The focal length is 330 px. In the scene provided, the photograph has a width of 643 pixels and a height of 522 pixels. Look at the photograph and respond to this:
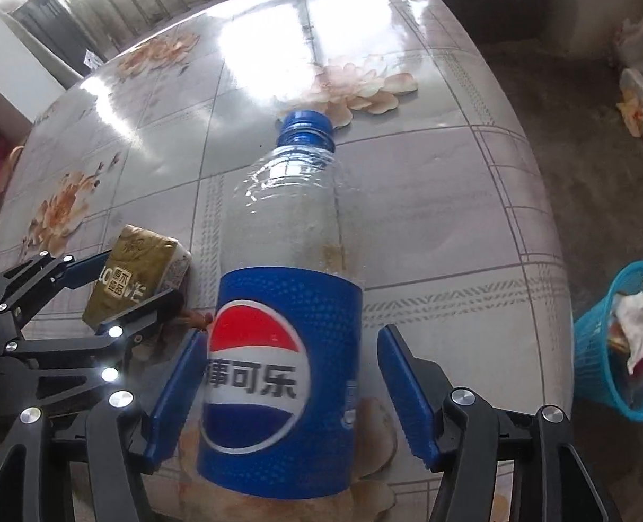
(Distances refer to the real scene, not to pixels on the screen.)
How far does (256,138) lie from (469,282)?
162mm

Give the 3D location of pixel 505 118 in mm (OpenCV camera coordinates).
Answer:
(123, -92, 176)

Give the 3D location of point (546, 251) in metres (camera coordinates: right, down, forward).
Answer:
(0.118, -0.004, 0.141)

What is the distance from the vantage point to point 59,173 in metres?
0.275

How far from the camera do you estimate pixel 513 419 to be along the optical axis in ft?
0.242

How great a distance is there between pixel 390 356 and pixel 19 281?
0.203 meters

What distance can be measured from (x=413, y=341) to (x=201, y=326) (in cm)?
10.7

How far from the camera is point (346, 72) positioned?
8.54 inches

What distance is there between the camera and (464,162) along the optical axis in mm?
169

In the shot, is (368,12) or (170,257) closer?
(170,257)

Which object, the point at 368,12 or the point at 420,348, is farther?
the point at 368,12

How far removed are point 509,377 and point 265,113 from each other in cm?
22.3

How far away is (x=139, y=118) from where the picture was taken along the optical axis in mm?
264

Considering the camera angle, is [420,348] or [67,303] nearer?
[420,348]

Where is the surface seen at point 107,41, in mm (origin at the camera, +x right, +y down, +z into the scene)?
(-1455, -1538, 1509)

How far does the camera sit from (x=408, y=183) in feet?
0.561

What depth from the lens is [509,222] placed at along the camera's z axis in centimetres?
15.1

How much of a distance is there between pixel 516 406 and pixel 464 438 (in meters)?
0.080

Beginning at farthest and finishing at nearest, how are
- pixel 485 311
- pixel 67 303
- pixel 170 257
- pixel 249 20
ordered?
pixel 249 20, pixel 67 303, pixel 170 257, pixel 485 311

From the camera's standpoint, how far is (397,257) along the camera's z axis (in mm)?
157

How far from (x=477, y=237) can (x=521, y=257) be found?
0.084 feet

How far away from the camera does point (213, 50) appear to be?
0.282m

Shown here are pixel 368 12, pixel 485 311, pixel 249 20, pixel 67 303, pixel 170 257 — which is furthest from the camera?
pixel 249 20
